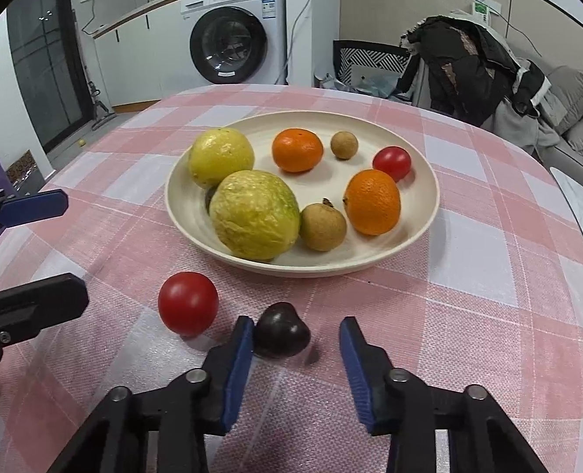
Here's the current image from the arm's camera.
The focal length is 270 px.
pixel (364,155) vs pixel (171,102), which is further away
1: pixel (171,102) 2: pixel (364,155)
1: pixel (171,102)
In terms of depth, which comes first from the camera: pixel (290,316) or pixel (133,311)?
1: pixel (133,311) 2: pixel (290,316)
2: pixel (290,316)
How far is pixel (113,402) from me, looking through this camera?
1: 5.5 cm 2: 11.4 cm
1: 5.5 cm
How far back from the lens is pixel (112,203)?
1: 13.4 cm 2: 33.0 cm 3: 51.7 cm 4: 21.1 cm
4: 21.1 cm
